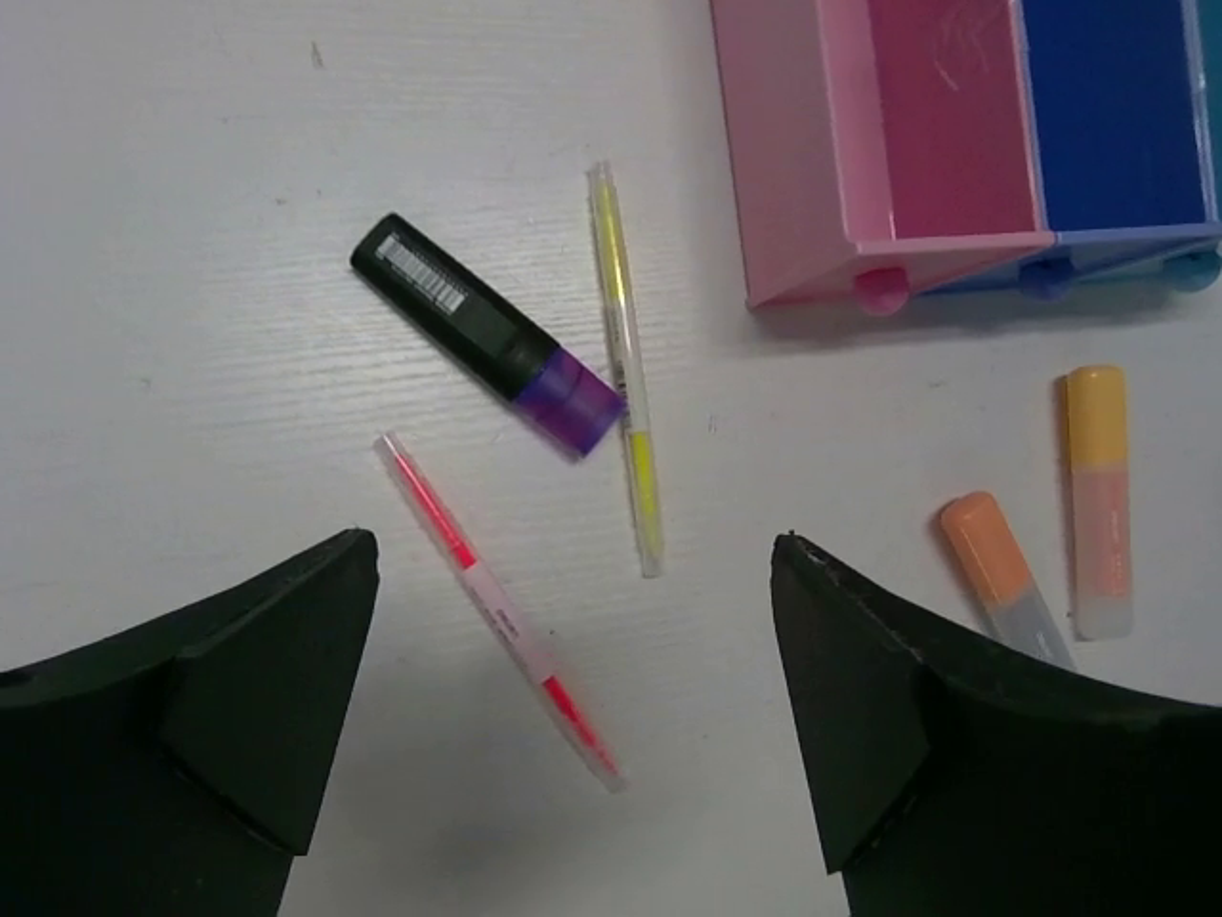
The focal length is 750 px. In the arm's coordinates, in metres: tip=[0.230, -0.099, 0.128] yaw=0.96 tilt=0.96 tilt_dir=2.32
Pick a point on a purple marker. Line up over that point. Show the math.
Purple marker: pixel (468, 319)
Going straight down, the gripper lands at: (486, 528)
Offset right in the picture ≈ -0.009 m
Offset up in the picture ≈ 0.070 m
Picture right, in the arm's axes = (cos(yaw), sin(yaw)) = (cos(0.96), sin(0.96)) = (0.574, 0.819)
Picture up, in the arm's axes = (-sin(yaw), cos(yaw)) = (-0.819, 0.574)
Move = offset right × picture right + offset up × picture up = -0.009 × (0.574, 0.819) + 0.070 × (-0.819, 0.574) = (-0.062, 0.033) m
Target = tip + move = (0.230, -0.099) + (-0.062, 0.033) = (0.168, -0.066) m
Length of the move = √((-0.062)² + 0.033²) = 0.070 m
Lined up before moving (within 0.02 m)? 0.070 ≥ 0.02, so no
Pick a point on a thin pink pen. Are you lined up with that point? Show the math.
Thin pink pen: pixel (489, 597)
Going straight down, the gripper lands at: (486, 528)
Offset right in the picture ≈ 0.001 m
Offset up in the picture ≈ -0.024 m
Picture right, in the arm's axes = (cos(yaw), sin(yaw)) = (cos(0.96), sin(0.96)) = (0.574, 0.819)
Picture up, in the arm's axes = (-sin(yaw), cos(yaw)) = (-0.819, 0.574)
Move = offset right × picture right + offset up × picture up = 0.001 × (0.574, 0.819) + (-0.024) × (-0.819, 0.574) = (0.020, -0.013) m
Target = tip + move = (0.230, -0.099) + (0.020, -0.013) = (0.250, -0.112) m
Length of the move = √(0.020² + (-0.013)²) = 0.024 m
Lined up (within 0.02 m)? 0.024 ≥ 0.02, so no
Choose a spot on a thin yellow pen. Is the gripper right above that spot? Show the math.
Thin yellow pen: pixel (604, 201)
Going straight down, the gripper lands at: (486, 528)
Offset right in the picture ≈ 0.041 m
Offset up in the picture ≈ 0.119 m
Picture right, in the arm's axes = (cos(yaw), sin(yaw)) = (cos(0.96), sin(0.96)) = (0.574, 0.819)
Picture up, in the arm's axes = (-sin(yaw), cos(yaw)) = (-0.819, 0.574)
Move = offset right × picture right + offset up × picture up = 0.041 × (0.574, 0.819) + 0.119 × (-0.819, 0.574) = (-0.074, 0.102) m
Target = tip + move = (0.230, -0.099) + (-0.074, 0.102) = (0.156, 0.003) m
Length of the move = √((-0.074)² + 0.102²) = 0.126 m
Lined up (within 0.02 m)? 0.126 ≥ 0.02, so no
